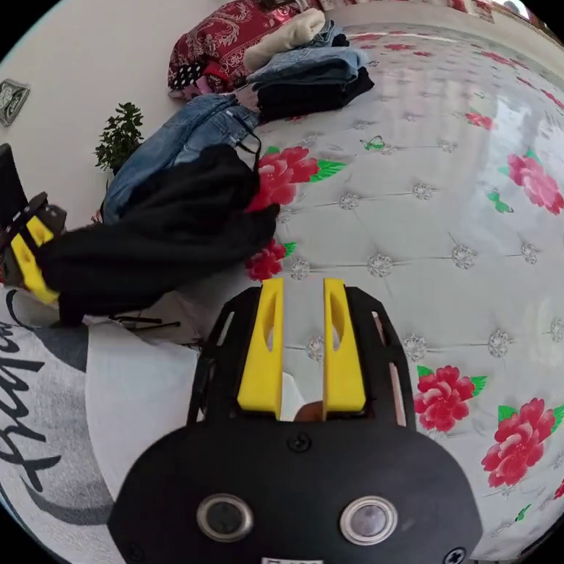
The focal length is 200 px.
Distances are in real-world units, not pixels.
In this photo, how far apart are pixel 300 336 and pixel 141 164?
2.459ft

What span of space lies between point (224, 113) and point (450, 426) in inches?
36.45

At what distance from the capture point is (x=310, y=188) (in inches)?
13.77

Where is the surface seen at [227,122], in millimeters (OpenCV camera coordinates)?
(-184, -524, 542)

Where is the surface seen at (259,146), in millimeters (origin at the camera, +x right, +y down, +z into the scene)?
(-65, -368, 487)

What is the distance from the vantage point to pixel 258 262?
0.349 metres

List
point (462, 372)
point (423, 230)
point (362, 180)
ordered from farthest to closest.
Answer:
point (362, 180), point (423, 230), point (462, 372)

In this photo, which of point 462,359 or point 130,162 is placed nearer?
point 462,359

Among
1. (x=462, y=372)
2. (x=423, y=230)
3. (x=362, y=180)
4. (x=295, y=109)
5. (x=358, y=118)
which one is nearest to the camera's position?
(x=462, y=372)

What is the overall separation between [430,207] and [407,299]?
14.4cm

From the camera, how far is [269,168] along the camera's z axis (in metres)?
0.428

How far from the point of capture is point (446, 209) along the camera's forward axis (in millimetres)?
223

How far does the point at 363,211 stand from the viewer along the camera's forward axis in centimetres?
28.5

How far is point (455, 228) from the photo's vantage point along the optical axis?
0.211 meters

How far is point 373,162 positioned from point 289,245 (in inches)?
8.44

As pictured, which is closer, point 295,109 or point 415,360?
point 415,360

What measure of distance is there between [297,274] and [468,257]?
0.244m

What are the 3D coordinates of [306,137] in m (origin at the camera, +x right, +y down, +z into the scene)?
(0.054, -0.343, 0.413)

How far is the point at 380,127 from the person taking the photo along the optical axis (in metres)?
0.325

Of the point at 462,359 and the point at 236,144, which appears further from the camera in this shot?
the point at 236,144

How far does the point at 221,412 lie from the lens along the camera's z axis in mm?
56

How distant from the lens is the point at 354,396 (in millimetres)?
58

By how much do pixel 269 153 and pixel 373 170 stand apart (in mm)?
274
